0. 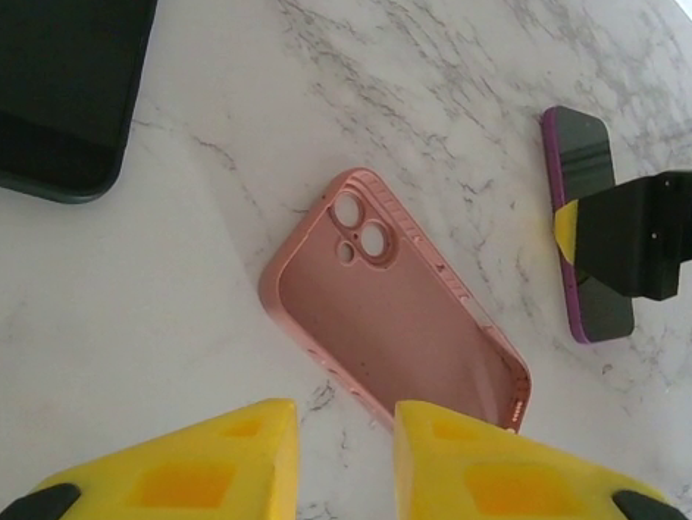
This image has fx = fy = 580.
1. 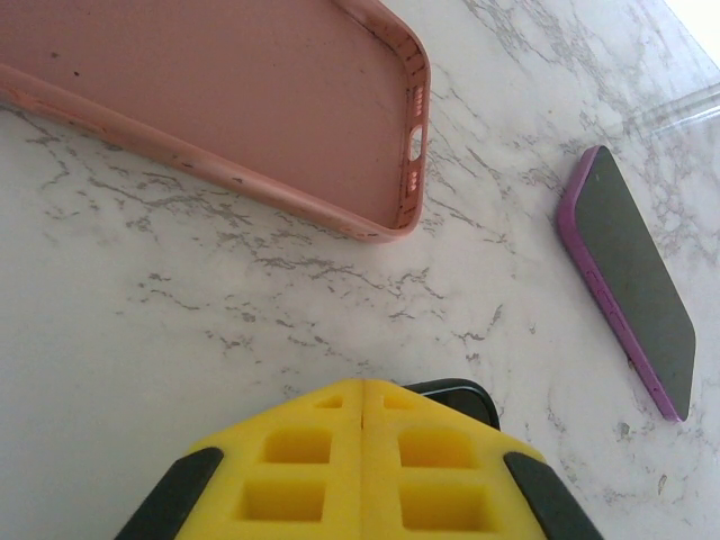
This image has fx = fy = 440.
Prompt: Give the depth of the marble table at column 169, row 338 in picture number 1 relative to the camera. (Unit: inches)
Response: 3.5

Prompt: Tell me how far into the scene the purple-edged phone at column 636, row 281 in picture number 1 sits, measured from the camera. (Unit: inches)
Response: 8.7

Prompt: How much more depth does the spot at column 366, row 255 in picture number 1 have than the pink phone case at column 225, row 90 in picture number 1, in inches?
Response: 0.8

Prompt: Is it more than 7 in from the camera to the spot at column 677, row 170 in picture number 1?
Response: yes

